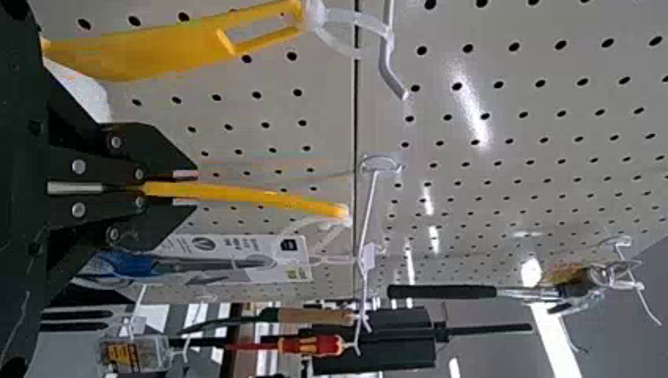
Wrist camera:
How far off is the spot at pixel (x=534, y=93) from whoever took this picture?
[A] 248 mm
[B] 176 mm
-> A
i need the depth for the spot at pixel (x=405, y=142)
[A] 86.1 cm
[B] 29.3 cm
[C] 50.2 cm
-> B
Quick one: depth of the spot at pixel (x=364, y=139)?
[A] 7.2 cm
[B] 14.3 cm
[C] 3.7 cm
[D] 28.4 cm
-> D
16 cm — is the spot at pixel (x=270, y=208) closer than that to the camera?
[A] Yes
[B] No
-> B
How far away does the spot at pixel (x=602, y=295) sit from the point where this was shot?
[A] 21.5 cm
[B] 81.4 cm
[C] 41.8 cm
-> C
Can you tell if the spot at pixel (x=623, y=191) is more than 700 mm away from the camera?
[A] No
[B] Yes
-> A
